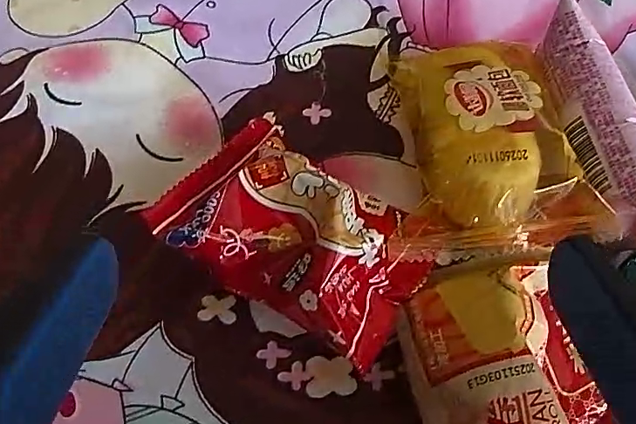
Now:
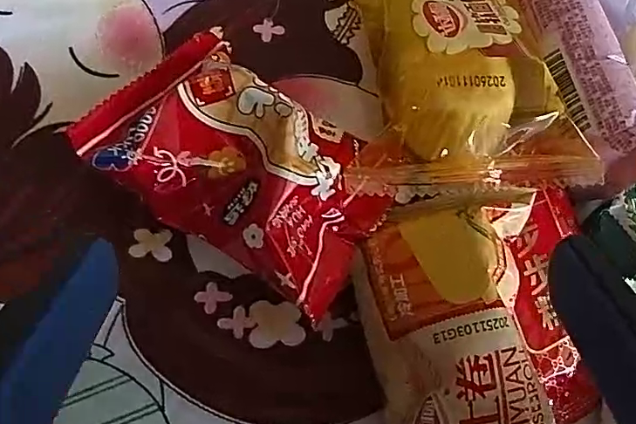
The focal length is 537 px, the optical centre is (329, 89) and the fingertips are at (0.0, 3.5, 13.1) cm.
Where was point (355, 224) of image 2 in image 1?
[398, 287]
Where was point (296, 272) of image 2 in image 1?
[346, 330]
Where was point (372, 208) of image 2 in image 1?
[413, 273]
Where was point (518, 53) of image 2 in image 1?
[540, 127]
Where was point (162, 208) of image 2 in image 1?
[228, 278]
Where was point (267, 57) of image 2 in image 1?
[316, 137]
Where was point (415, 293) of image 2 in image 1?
[452, 345]
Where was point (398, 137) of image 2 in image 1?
[436, 207]
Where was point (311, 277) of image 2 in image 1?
[360, 334]
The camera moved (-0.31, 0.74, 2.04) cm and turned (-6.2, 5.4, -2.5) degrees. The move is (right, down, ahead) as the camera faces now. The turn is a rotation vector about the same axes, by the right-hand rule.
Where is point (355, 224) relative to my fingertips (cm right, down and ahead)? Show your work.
Match in image 1: (398, 287)
Lens distortion: too large to triangulate
Depth by eye ≈ 14.1 cm
Right of the camera = (x - centre x) * depth / focal length = (355 - 329) * 14.1 / 537 = 0.7 cm
Down from the camera = (y - centre y) * depth / focal length = (224 - 89) * 14.1 / 537 = 3.5 cm
From the fingertips = (right, down, depth) - fingertips = (0.7, 3.5, 14.1) - (0.0, 3.5, 13.1) = (0.7, 0.0, 1.0) cm
Between the fingers? maybe
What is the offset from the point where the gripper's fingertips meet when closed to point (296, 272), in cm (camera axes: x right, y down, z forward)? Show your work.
Match in image 1: (346, 330)
Lens distortion: too large to triangulate
Depth by eye ≈ 12.2 cm
Right of the camera ≈ -0.8 cm
Down from the camera ≈ 4.3 cm
From the fingertips = (right, down, depth) - fingertips = (-0.8, 4.3, 12.2) - (0.0, 3.5, 13.1) = (-0.8, 0.8, -0.9) cm
Between the fingers? yes
